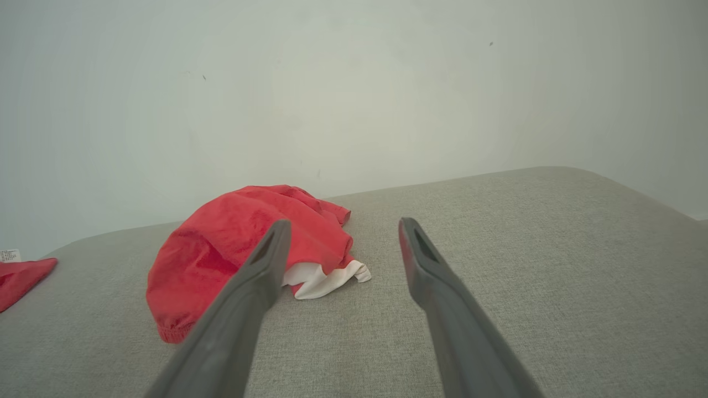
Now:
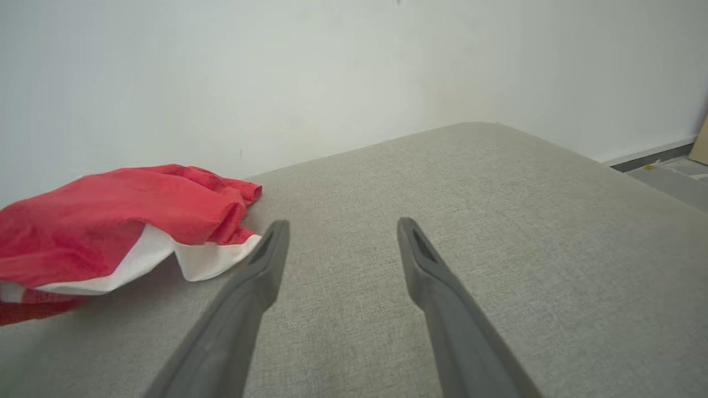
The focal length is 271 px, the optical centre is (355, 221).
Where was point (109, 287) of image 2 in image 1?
hidden
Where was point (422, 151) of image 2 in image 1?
[510, 193]
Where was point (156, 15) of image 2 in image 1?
[270, 49]
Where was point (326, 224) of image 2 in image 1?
hidden
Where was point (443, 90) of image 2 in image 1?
[527, 130]
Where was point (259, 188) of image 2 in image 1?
[348, 212]
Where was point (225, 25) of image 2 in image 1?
[327, 61]
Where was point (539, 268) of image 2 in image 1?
[655, 340]
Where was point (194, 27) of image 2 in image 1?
[300, 61]
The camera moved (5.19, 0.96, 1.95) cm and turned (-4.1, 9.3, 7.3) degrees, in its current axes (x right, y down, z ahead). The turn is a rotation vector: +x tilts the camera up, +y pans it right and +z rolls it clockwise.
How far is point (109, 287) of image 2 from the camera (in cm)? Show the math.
In image 1: hidden, so can't triangulate
Depth by eye ≈ 19.4 cm
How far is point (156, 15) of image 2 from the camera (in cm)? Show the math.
In image 1: (270, 49)
Lens distortion: too large to triangulate
Depth by eye ≈ 45.0 cm
